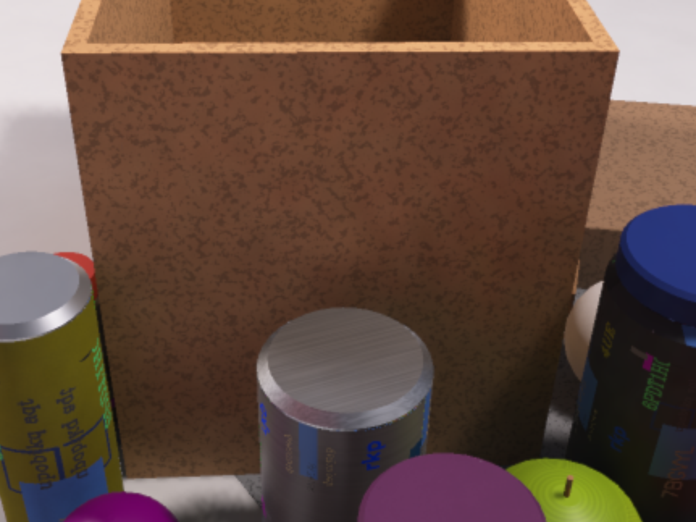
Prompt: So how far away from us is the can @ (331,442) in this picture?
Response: Around 35.4 cm

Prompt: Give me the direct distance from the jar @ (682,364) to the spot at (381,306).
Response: Around 12.4 cm

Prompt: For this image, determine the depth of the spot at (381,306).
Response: Around 42.9 cm

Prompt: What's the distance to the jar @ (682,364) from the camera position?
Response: Around 38.2 cm

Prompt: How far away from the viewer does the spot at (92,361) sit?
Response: Around 39.9 cm

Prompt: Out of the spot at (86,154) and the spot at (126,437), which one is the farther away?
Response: The spot at (126,437)

